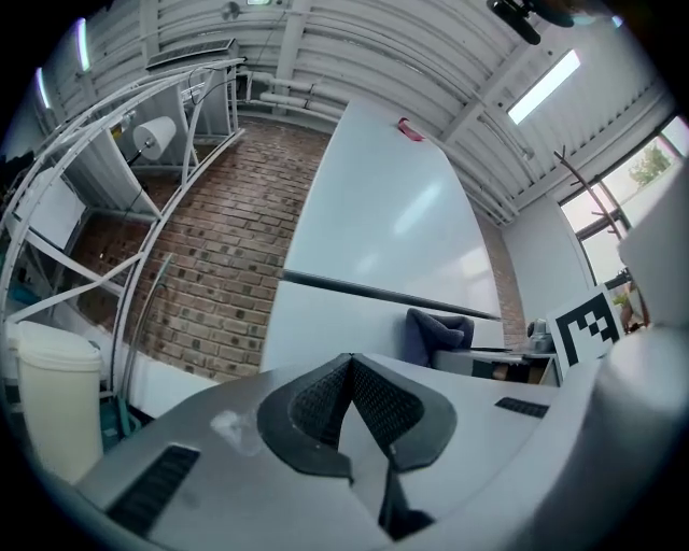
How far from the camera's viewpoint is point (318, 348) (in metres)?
0.154

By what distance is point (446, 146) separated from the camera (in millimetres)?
1346

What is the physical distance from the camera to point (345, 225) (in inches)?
8.60

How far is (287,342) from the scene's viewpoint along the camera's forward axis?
0.481 feet

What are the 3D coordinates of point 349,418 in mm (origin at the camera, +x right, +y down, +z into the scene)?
(1, 151, 139)

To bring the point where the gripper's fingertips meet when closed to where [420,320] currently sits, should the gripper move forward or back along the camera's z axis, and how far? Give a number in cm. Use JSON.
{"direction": "forward", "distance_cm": 5.6}

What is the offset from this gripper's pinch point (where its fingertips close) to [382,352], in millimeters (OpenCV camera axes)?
(31, 36, 65)

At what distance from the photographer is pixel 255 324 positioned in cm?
66.3

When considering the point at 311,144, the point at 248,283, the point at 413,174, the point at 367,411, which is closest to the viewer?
the point at 367,411

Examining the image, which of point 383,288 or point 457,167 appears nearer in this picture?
point 383,288

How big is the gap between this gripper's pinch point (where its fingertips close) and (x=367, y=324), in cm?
7.2

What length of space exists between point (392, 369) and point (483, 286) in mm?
380

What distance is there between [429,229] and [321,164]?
0.768ft

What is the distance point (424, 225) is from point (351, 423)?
1.084 ft

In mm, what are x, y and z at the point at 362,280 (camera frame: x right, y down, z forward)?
(17, 7, 197)

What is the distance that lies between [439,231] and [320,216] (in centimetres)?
24.8

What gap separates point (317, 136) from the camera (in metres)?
1.325

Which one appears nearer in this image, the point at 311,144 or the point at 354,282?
the point at 354,282

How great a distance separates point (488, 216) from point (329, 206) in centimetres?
320.7

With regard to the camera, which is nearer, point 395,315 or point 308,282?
point 308,282

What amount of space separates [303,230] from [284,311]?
0.325 feet

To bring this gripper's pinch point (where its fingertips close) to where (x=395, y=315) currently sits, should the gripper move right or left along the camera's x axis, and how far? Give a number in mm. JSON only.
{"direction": "right", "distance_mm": 51}

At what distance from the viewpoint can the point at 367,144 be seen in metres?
0.338

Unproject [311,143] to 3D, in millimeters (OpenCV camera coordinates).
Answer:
(-340, -1212, 1244)

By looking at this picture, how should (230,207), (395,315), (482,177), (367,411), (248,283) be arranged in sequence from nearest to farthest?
(367,411) < (395,315) < (248,283) < (230,207) < (482,177)

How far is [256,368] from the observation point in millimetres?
599

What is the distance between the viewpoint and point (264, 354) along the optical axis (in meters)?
0.135
